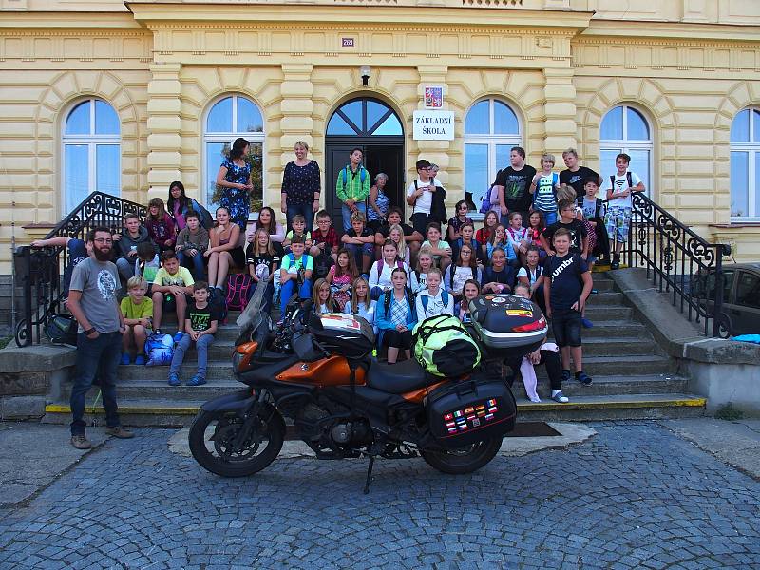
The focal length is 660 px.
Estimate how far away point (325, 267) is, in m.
8.828
